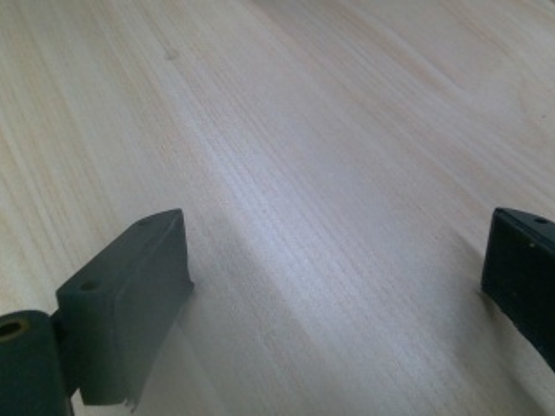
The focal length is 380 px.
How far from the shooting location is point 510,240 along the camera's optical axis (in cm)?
7.6

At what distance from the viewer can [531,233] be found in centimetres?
7.2

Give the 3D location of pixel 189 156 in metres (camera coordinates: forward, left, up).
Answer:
(0.125, 0.028, 0.017)

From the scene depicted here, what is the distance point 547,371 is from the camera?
86 mm

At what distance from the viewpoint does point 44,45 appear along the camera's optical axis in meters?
0.158

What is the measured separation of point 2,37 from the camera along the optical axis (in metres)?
0.162

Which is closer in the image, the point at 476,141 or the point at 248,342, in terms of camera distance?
the point at 248,342

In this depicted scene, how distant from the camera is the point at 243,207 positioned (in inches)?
4.51

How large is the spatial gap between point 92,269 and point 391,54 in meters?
0.128

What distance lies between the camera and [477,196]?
110mm

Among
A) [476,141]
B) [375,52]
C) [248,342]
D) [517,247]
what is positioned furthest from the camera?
[375,52]

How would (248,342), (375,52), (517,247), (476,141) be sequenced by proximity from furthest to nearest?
(375,52) > (476,141) > (248,342) > (517,247)

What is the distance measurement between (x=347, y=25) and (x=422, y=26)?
3.0 centimetres

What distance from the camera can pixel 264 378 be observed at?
0.299 ft

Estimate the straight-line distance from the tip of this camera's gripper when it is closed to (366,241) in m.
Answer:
0.011

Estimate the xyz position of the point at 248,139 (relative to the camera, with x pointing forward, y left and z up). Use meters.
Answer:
(0.127, 0.009, 0.023)

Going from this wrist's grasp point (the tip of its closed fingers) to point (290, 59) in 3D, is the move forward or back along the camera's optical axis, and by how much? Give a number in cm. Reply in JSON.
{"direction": "forward", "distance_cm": 3.3}

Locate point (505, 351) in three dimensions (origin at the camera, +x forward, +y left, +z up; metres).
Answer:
(0.089, -0.056, -0.036)

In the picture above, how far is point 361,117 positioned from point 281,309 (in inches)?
2.78

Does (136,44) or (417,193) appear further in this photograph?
(136,44)

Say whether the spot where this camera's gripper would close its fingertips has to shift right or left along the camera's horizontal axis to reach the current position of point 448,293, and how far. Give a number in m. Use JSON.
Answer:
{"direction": "right", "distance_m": 0.029}

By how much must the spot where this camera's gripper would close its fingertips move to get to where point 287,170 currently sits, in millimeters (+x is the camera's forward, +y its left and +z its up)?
(8, 13, 18)

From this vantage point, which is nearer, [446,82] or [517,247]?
[517,247]

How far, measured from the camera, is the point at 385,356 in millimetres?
91

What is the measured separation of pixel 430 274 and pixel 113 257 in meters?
0.078

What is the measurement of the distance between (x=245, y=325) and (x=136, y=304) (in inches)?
1.53

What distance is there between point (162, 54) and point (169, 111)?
3.1 centimetres
